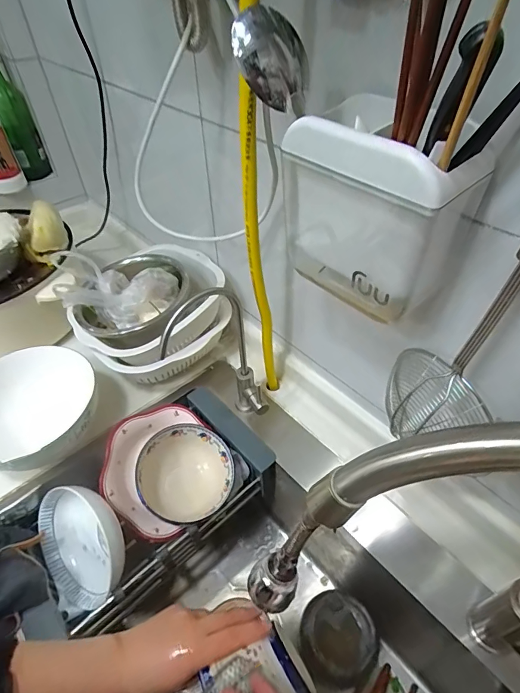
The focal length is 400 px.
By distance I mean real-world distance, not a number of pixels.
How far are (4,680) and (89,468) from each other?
297mm

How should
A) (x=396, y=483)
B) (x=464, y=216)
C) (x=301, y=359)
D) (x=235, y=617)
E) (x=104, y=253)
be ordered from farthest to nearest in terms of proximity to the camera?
(x=104, y=253) → (x=301, y=359) → (x=235, y=617) → (x=464, y=216) → (x=396, y=483)

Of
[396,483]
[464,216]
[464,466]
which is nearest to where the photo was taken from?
[464,466]

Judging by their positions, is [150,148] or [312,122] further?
[150,148]

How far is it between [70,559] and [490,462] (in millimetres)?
591

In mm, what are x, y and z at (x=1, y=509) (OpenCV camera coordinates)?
(-339, 214, 523)

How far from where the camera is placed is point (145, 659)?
37.7 cm

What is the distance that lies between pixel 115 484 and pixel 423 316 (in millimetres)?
471

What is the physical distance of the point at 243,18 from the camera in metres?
0.302

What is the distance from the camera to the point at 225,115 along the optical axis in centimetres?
51.2

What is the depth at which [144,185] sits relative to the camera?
105.3 centimetres

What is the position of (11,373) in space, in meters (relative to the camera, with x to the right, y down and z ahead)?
(-0.360, 0.039, 0.579)

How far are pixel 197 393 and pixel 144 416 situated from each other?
104 millimetres

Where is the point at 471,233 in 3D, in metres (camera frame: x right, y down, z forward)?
(0.179, -0.096, 0.338)

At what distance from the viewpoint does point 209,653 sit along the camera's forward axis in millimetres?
386

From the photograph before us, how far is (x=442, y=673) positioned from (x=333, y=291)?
0.552 metres

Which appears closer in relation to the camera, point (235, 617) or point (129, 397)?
point (235, 617)

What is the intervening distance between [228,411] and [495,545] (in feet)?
1.376

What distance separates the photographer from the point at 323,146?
314mm

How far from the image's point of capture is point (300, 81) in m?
0.314

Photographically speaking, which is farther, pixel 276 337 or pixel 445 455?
pixel 276 337

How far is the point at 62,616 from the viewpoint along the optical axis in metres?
0.498

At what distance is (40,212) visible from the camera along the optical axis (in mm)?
724
